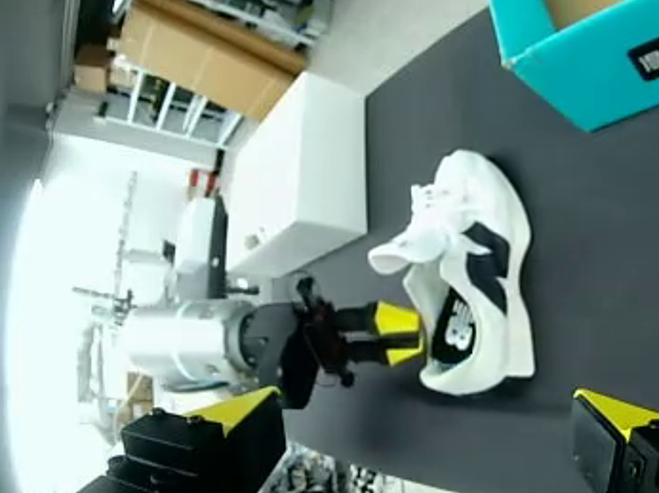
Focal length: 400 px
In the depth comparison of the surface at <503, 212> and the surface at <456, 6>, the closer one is the surface at <503, 212>.
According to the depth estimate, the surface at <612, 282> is thirteen inches from the camera.
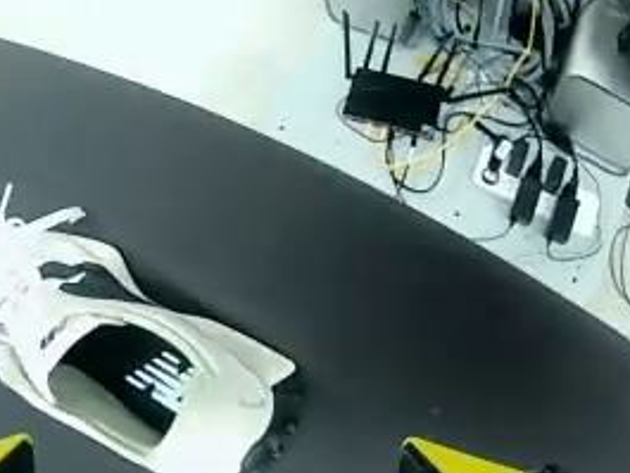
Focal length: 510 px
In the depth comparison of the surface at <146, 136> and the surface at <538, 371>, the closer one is the surface at <538, 371>.
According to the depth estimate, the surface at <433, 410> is eleven inches from the camera.
